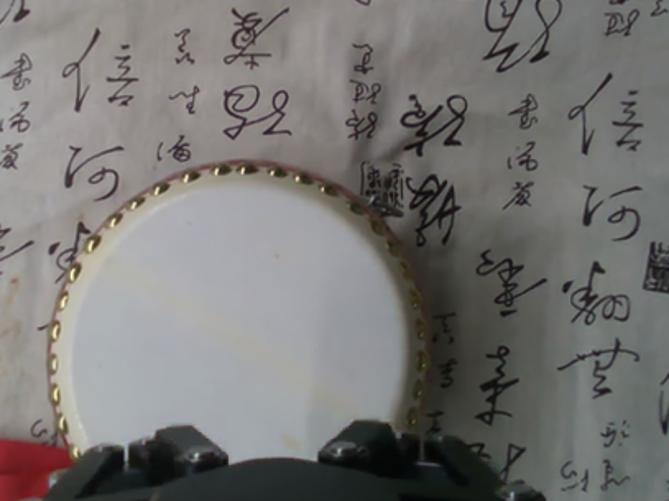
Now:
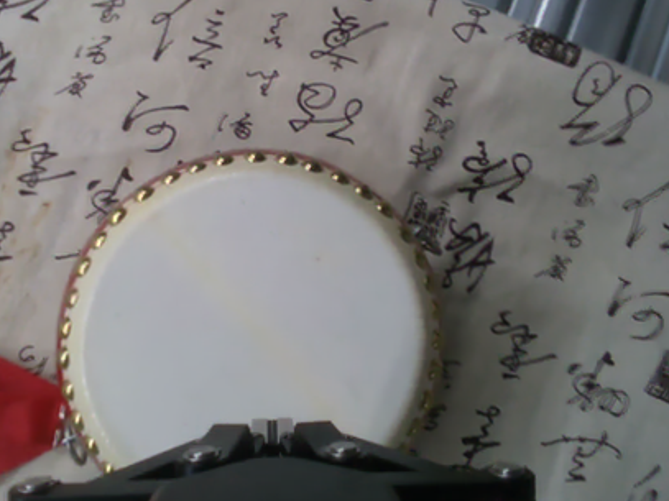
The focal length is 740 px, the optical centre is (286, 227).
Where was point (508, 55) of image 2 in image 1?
[412, 4]
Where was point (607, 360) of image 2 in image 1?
[597, 269]
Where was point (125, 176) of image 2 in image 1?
[82, 230]
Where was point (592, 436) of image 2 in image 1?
[605, 346]
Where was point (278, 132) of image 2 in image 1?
[216, 144]
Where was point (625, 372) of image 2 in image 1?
[618, 275]
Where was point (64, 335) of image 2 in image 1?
[56, 402]
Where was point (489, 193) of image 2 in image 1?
[435, 142]
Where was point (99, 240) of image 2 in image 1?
[63, 301]
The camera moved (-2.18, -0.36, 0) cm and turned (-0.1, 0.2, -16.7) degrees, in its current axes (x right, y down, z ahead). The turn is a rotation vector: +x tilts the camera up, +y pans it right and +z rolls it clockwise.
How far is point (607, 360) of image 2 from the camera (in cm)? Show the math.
Same point in image 1: (597, 269)
Lens distortion: small
With the camera's turn undone = (597, 269) rotated by (0.1, -0.2, 16.7) degrees = (569, 355)
Disparity in x = 569 - 607 = -38 px
Pixels from centre = 569 - 286 = 283 px
Depth = (focal length * move right - pixels from centre * move ahead) / disparity = (740 * (-2.18) - 283 * 0) / (-38) = (-1613.2 - 0) / (-38) = -1613.2 / (-38) = 42.5 cm
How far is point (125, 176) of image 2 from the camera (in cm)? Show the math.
Same point in image 1: (82, 230)
Lens distortion: small
With the camera's turn undone = (82, 230) rotated by (0.1, -0.2, 16.7) degrees = (87, 170)
Disparity in x = 87 - 125 = -38 px
Pixels from centre = 87 - 286 = -199 px
Depth = (focal length * move right - pixels from centre * move ahead) / disparity = (740 * (-2.18) - (-199) * 0) / (-38) = (-1613.2 - 0) / (-38) = -1613.2 / (-38) = 42.5 cm
